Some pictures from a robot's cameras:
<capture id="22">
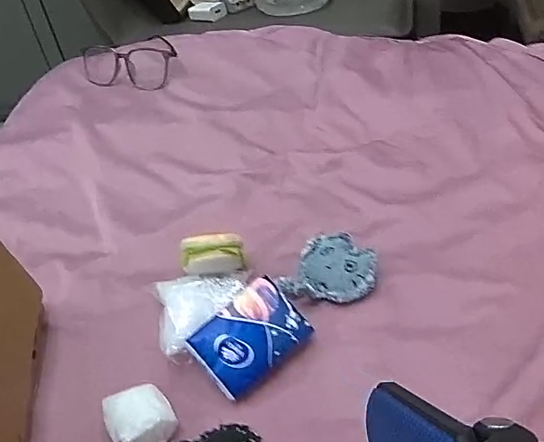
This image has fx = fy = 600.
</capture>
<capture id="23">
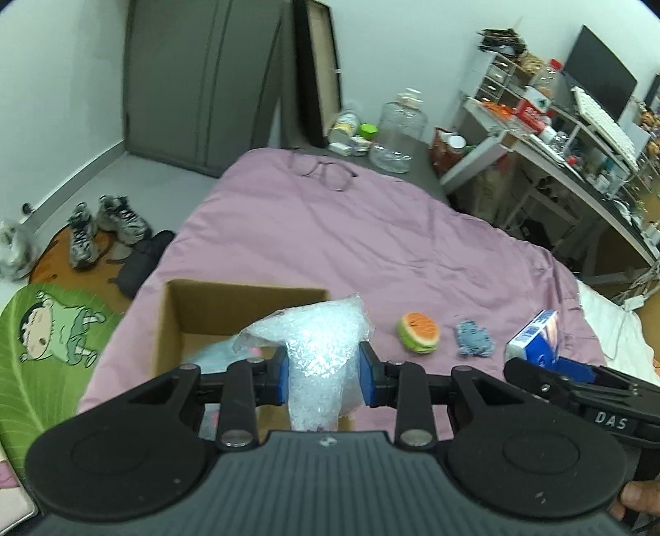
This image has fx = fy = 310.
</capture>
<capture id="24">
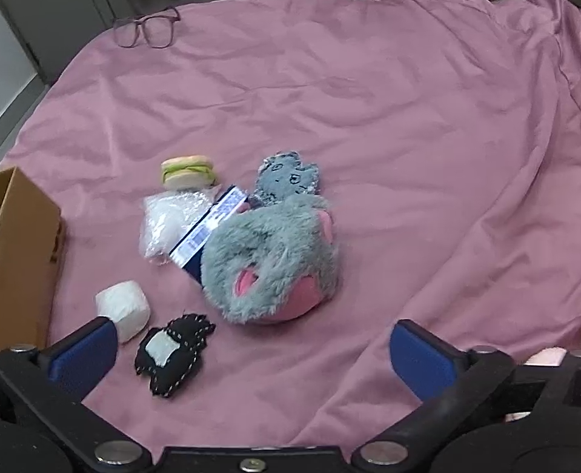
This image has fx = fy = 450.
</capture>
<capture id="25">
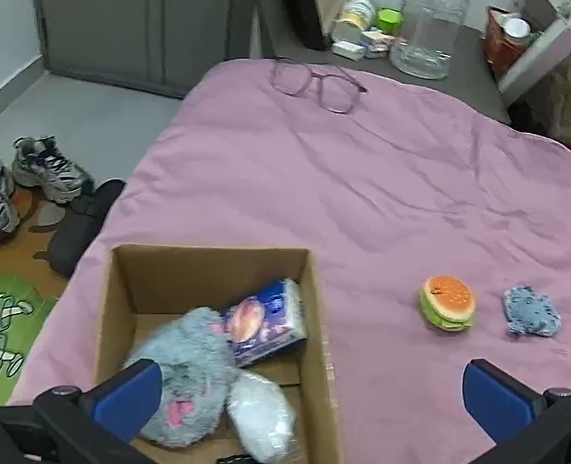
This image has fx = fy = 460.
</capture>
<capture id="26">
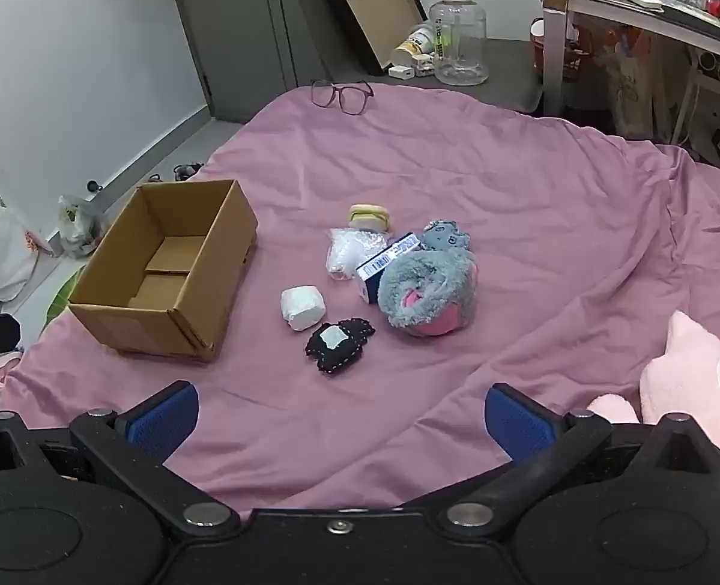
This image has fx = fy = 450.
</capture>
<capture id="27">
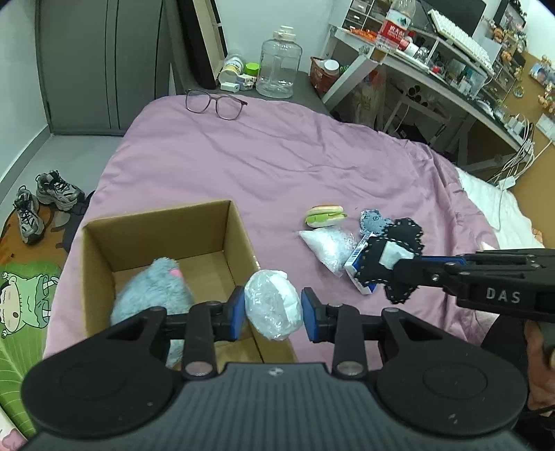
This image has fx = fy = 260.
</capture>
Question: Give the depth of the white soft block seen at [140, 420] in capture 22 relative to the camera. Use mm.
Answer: The distance from the camera to the white soft block seen at [140, 420] in capture 22 comes out to 366 mm.

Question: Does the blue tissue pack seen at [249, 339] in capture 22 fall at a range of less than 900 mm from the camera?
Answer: Yes

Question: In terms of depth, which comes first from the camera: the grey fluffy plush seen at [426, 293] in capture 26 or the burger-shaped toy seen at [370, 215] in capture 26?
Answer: Between the grey fluffy plush seen at [426, 293] in capture 26 and the burger-shaped toy seen at [370, 215] in capture 26, the lens is nearest to the grey fluffy plush.

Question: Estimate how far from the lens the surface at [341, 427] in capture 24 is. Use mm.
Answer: The distance from the camera to the surface at [341, 427] in capture 24 comes out to 264 mm.

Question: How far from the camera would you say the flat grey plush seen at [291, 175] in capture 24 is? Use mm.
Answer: The camera is separated from the flat grey plush seen at [291, 175] in capture 24 by 384 mm.

